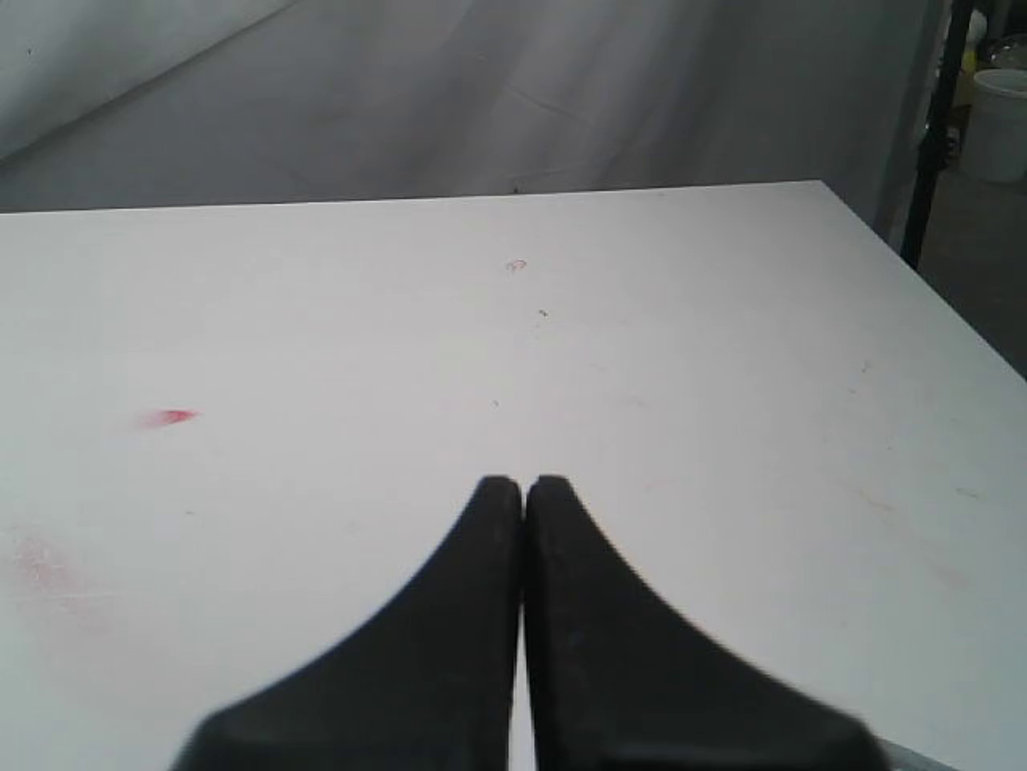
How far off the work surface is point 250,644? 0.00 m
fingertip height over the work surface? 0.17 m
